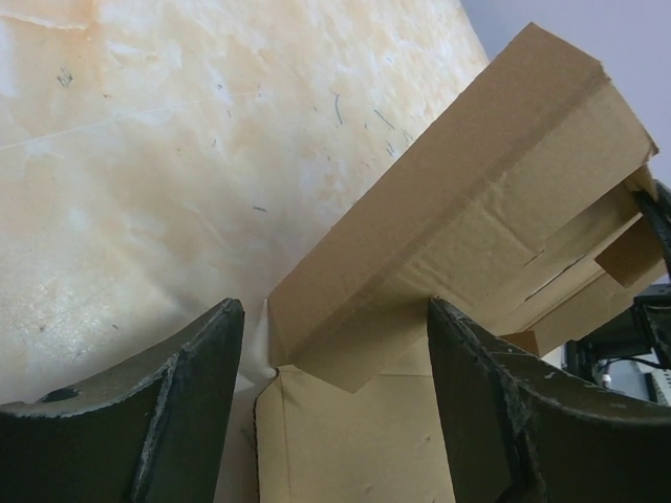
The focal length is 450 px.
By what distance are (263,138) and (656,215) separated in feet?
0.578

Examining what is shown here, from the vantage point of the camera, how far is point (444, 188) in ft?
0.446

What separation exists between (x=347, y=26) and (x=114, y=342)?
26.0cm

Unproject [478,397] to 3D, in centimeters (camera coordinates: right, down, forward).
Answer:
(3.0, 3.1, 9.5)

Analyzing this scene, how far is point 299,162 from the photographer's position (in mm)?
224

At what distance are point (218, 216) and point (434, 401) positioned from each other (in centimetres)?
16.3

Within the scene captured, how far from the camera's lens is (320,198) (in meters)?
0.228

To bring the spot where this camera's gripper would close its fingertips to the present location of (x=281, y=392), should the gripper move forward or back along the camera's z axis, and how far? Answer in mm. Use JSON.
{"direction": "forward", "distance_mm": 24}

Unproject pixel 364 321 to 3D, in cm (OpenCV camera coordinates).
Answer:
(1.0, 2.3, 15.2)

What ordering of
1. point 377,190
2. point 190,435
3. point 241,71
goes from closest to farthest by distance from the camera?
point 190,435, point 377,190, point 241,71

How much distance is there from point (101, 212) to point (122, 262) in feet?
0.055

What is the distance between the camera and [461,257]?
0.142 meters

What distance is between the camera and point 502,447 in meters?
0.082

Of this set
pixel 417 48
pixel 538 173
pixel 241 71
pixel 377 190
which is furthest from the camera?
pixel 417 48

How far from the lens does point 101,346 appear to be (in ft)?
0.420

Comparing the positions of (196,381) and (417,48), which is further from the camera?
(417,48)

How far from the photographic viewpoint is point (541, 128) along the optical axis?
121 millimetres

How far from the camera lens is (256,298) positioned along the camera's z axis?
0.178m

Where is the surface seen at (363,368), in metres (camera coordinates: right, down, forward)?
(0.010, 0.043, 0.168)

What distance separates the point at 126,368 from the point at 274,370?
0.298 feet

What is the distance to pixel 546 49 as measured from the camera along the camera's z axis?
12.7 cm

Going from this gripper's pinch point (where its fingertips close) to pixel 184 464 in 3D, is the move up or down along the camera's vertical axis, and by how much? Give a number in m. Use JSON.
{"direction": "down", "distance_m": 0.024}

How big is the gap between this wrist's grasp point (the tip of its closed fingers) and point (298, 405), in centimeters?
5.1

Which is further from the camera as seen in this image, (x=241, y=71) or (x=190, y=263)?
(x=241, y=71)

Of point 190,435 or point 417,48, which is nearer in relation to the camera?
point 190,435

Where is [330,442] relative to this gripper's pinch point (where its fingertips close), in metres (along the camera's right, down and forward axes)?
(-0.001, 0.059, 0.036)

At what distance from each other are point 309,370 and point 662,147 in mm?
741
